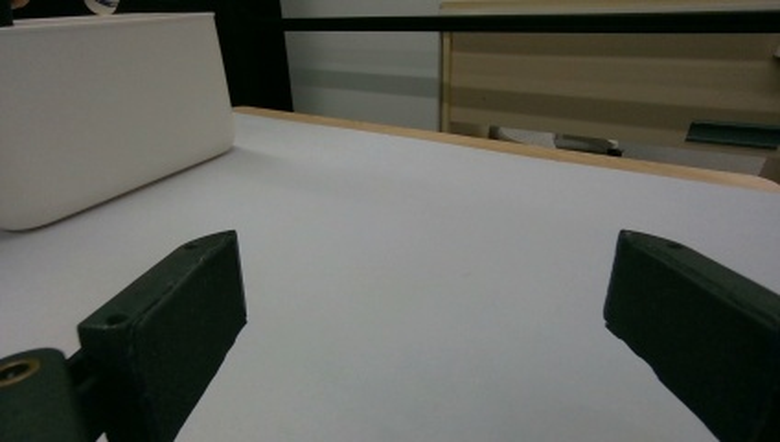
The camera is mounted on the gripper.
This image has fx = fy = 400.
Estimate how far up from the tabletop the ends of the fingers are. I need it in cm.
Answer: 9.3
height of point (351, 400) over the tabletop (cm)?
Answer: 0.0
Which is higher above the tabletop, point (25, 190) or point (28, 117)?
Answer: point (28, 117)
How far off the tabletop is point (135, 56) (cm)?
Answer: 11.9
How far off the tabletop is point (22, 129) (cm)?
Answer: 8.1
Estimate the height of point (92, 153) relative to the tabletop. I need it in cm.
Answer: 4.9
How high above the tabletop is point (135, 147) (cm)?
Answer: 4.3
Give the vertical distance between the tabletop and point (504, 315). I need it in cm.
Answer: 0.0
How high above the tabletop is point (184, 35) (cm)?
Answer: 13.1
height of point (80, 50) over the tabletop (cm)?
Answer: 12.9
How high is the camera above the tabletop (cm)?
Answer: 15.4
